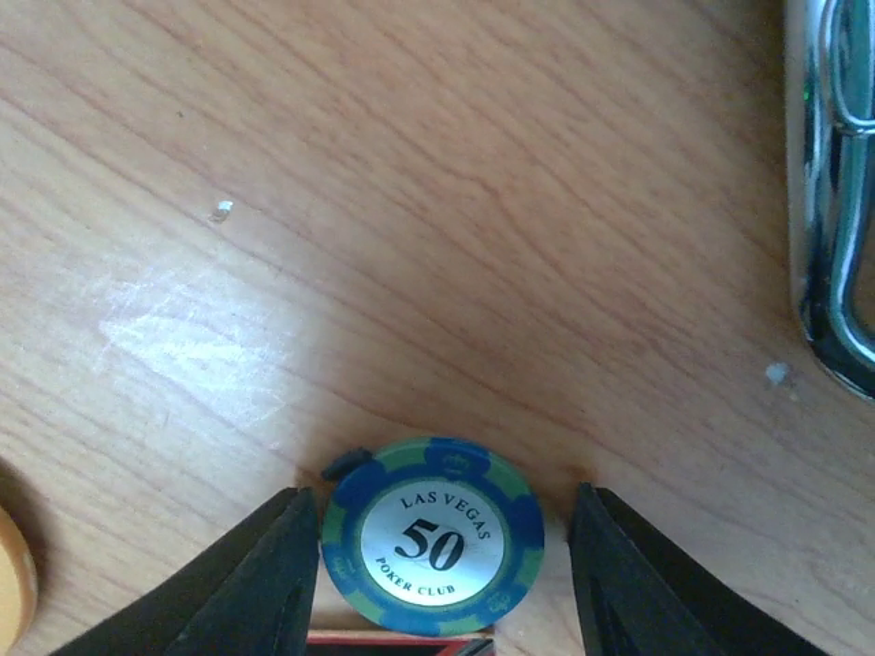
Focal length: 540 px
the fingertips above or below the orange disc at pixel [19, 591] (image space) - above
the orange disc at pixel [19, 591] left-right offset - 7.5 centimetres left
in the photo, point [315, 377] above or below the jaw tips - above
